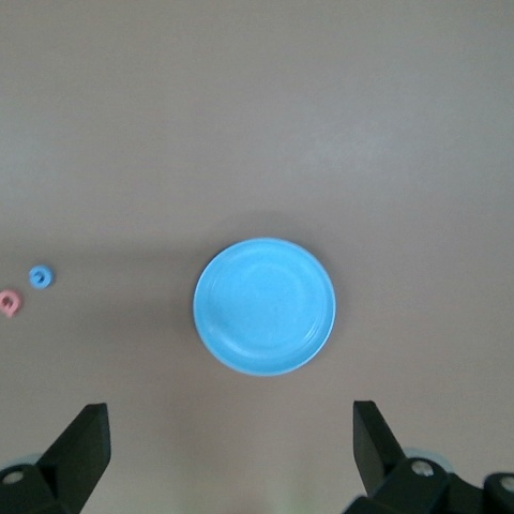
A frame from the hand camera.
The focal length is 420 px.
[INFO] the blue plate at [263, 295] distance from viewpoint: 59.6 cm
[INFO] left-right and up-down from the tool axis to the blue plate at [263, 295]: right: 2.3 cm and down: 4.2 cm
